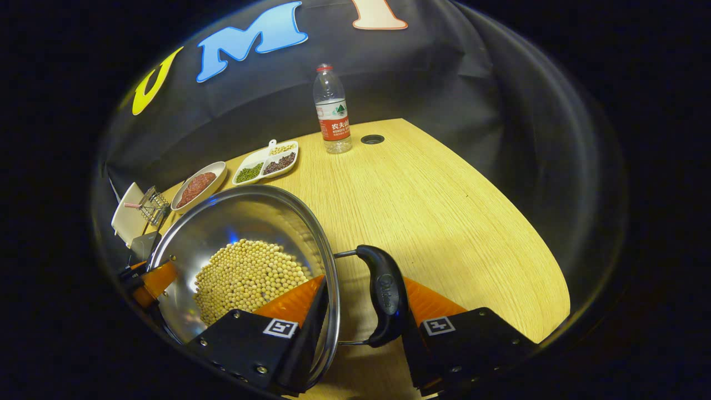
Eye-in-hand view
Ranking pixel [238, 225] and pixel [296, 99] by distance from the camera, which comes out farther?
Pixel [296, 99]
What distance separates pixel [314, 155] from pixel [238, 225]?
0.245 meters
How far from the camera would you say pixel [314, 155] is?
0.377 meters
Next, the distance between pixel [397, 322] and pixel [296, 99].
0.551 meters
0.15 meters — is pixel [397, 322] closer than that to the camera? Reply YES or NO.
YES
